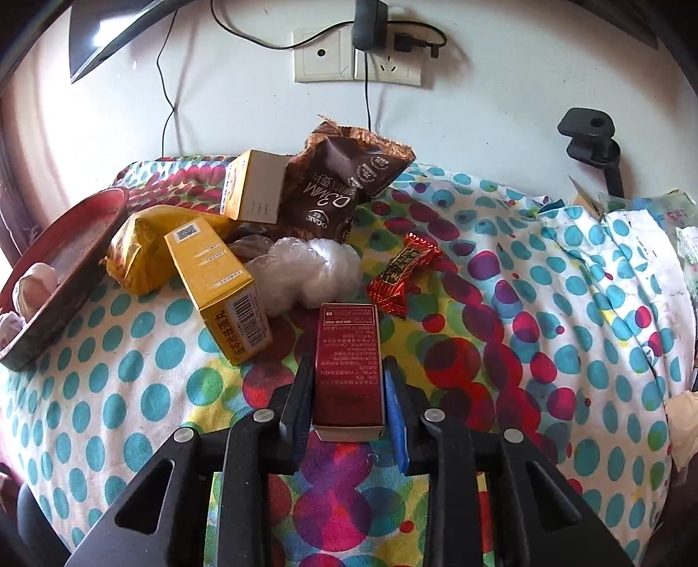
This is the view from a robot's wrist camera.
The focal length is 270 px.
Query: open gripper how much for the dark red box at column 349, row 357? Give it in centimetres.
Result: About 2.8 centimetres.
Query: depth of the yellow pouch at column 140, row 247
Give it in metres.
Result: About 0.144 metres.
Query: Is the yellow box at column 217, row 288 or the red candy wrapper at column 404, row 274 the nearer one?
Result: The yellow box.
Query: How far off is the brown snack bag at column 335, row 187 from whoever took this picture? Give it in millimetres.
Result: About 193 millimetres.
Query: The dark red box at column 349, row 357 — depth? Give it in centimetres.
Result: About 11.3 centimetres.
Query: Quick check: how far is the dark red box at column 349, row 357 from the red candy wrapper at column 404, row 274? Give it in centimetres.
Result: About 7.2 centimetres.
